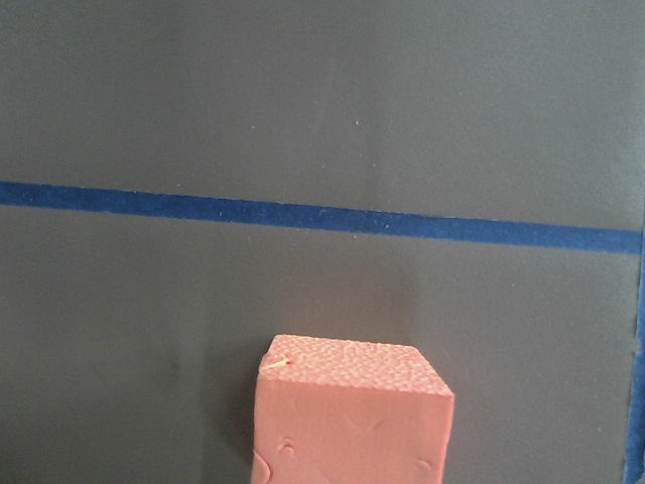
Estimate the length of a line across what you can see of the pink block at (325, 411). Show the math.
Physical size ≈ 5.8 cm
Opposite edges: (255, 408), (452, 417)
Apparent size = √((452 - 255)² + (417 - 408)²) = 197 px
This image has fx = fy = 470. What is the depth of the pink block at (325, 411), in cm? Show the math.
Distance = focal length × physical size / apparent size = 470 × 5.8 / 197 = 13.8 cm
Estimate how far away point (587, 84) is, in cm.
19.6
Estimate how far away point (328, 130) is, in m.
0.20
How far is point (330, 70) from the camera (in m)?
0.20
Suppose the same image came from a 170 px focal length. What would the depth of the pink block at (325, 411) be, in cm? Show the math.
Distance = focal length × physical size / apparent size = 170 × 5.8 / 197 = 5.0 cm
